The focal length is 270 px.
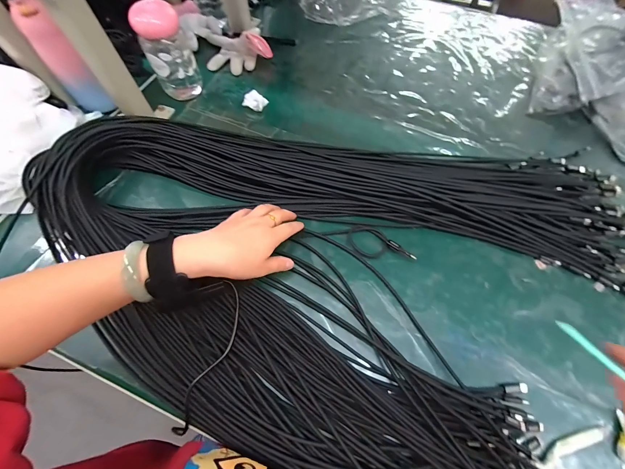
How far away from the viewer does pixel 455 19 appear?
0.660 metres

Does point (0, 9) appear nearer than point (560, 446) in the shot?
No

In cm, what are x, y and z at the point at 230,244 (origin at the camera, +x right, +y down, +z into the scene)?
(-8.5, 1.0, 27.7)

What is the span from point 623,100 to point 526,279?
389mm

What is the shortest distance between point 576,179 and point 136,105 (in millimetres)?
696

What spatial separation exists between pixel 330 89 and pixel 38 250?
539mm

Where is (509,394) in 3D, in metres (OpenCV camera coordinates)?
(0.219, 0.177, 0.297)

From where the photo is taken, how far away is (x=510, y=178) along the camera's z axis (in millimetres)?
402

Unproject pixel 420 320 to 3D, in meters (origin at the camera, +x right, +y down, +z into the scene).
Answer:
(0.133, 0.106, 0.328)

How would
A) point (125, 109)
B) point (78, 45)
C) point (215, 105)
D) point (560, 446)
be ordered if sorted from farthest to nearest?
point (215, 105) → point (125, 109) → point (78, 45) → point (560, 446)

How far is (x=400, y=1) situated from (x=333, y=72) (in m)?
0.308

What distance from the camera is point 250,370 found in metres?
0.292

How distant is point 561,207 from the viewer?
374 mm

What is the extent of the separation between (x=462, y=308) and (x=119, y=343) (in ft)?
1.364

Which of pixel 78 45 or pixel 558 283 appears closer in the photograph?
pixel 78 45

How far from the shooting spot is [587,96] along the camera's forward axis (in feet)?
1.419

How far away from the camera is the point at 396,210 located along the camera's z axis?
1.273 feet

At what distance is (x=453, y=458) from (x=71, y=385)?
105.9 centimetres

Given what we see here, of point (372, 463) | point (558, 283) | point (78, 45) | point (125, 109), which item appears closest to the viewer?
point (372, 463)

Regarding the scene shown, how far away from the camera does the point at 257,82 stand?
53.8cm

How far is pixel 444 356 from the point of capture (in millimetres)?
310

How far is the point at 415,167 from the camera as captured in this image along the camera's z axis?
1.376 feet

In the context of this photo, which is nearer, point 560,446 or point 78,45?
point 560,446
